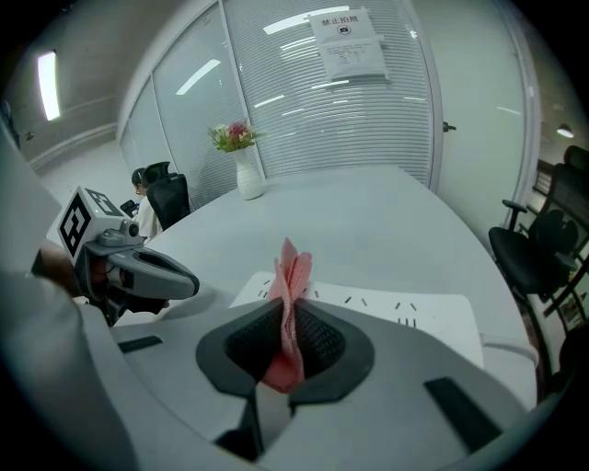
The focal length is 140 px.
How far do you reckon the spot at pixel (358,287) is from the spot at pixel (281,330)?
(A) 10.1 centimetres
(B) 21.2 centimetres
(A)
What's the range from the camera to the spot at pixel (358,287)?
(A) 24.1 centimetres
(B) 14.6 centimetres
(B)
Depth check: which is nearer the camera, the spot at pixel (255,249) or the spot at pixel (239,161)?
(A) the spot at pixel (255,249)
(B) the spot at pixel (239,161)
(A)
Distance of the spot at pixel (395,156) from camera < 40 centimetres?
(A) Yes
(B) No
(B)
what depth is the spot at pixel (244,194) at
(A) 98.6 centimetres
(B) 55.9 centimetres
(C) 18.0 centimetres
(D) 31.7 centimetres
(B)
